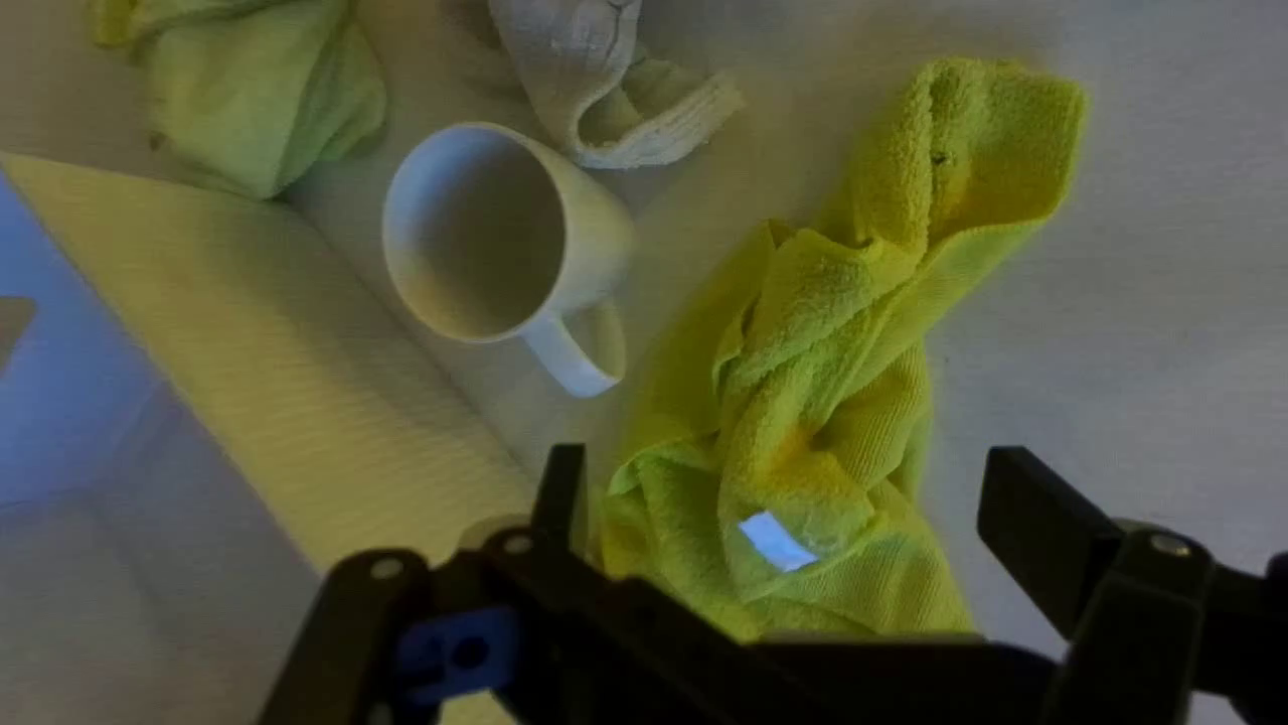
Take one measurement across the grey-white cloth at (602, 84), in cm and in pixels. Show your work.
True size ≈ 9.3 cm
Edge pixels: (522, 84), (734, 84)
Apparent size = 734 − 522 = 212 px
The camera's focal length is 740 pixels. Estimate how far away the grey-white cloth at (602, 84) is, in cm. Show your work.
Distance from the camera = focal length × true size / apparent size = 740 × 9.3 / 212 = 32.5 cm
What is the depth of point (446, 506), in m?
0.325
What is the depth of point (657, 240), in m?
0.364
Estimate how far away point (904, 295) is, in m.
0.288
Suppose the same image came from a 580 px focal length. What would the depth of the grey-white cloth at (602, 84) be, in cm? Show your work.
Distance from the camera = focal length × true size / apparent size = 580 × 9.3 / 212 = 25.4 cm
